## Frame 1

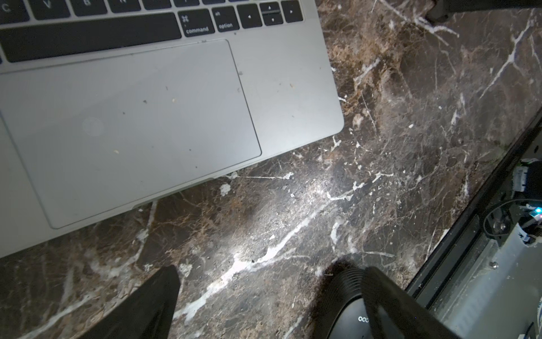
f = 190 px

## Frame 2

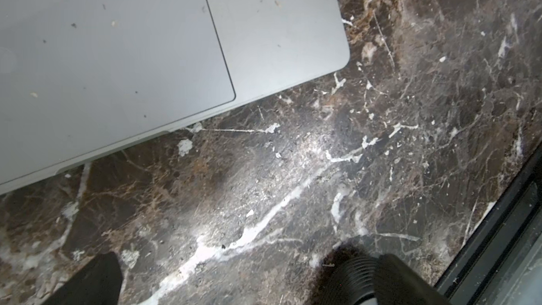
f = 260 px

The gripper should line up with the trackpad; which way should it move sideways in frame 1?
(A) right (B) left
(B) left

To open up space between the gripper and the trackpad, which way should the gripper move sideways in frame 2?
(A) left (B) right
(B) right

